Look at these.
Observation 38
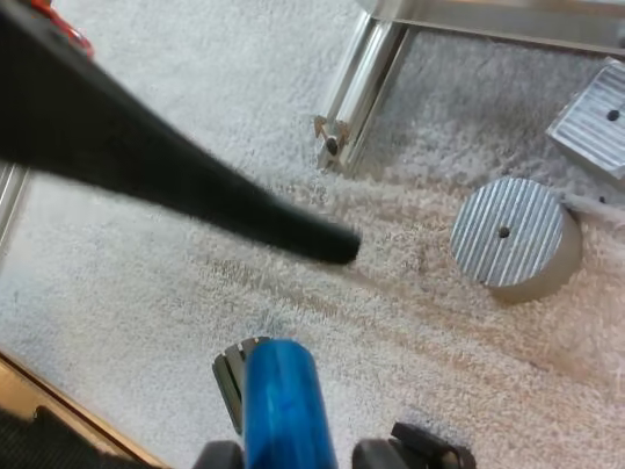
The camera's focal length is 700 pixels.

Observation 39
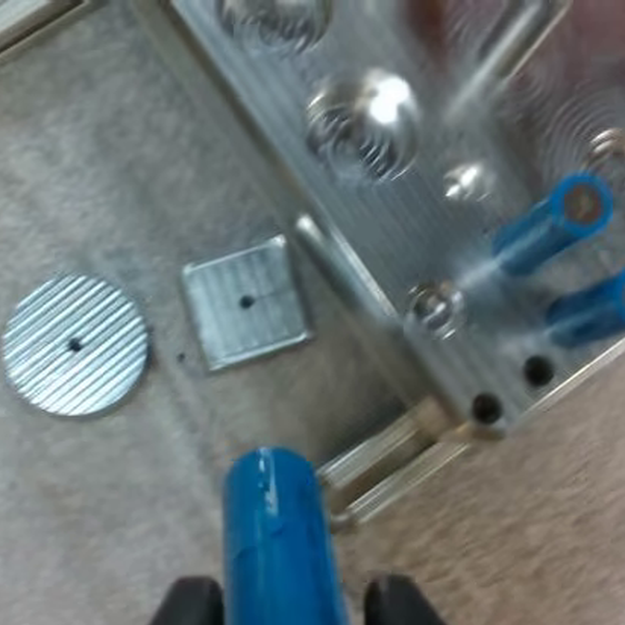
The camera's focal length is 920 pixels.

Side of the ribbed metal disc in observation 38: right.
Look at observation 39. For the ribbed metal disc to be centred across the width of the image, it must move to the right.
